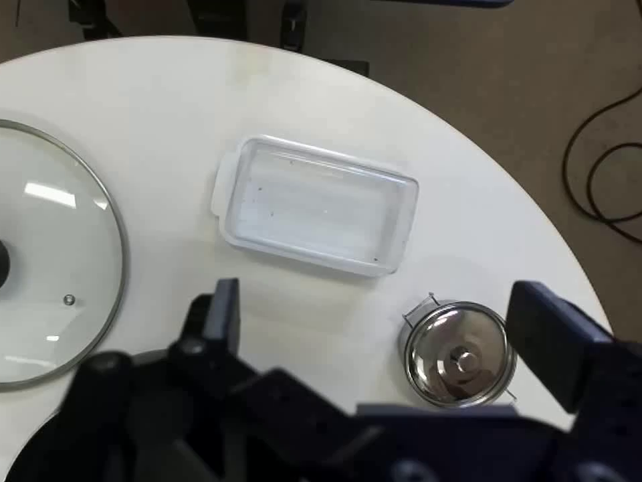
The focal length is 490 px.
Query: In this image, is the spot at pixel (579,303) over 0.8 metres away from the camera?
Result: no
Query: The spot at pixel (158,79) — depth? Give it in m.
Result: That's 0.432 metres.
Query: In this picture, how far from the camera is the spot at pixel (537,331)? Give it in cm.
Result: 14.9 centimetres, roughly.
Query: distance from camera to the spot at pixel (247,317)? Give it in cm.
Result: That's 45.8 centimetres.
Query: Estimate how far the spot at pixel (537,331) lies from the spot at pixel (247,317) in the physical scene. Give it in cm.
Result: approx 33.9 centimetres
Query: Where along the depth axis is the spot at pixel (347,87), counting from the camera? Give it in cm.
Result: It's 44.8 centimetres away.
